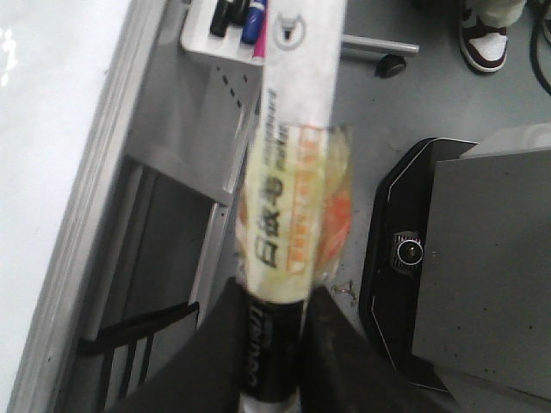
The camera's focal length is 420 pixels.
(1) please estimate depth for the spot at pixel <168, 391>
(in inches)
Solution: 2.6 inches from the camera.
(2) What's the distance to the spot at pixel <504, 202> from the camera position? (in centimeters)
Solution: About 60.0 centimeters from the camera.
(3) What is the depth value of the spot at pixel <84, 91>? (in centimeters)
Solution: That's 22.4 centimeters.
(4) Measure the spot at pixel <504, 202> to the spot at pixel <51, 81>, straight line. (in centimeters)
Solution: About 58.4 centimeters.
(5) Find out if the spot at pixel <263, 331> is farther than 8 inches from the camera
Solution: no
